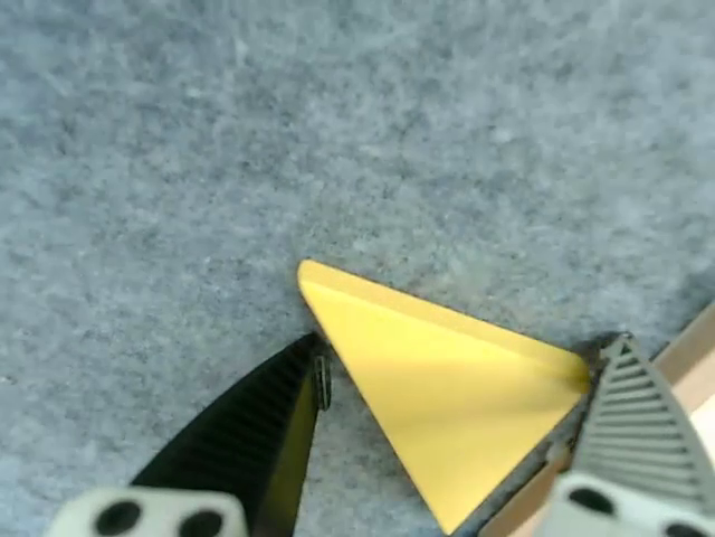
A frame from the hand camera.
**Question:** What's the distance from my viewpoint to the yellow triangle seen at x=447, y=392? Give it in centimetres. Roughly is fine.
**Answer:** 11 cm

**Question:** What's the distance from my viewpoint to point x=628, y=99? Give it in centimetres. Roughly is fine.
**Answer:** 9 cm

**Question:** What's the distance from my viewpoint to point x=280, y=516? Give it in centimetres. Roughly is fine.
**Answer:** 9 cm

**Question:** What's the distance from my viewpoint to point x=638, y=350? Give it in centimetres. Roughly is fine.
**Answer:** 11 cm

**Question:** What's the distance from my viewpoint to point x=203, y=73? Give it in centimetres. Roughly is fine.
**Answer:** 9 cm

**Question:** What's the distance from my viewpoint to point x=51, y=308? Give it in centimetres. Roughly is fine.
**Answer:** 12 cm

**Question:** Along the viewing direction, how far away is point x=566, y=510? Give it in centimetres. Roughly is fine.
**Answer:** 7 cm

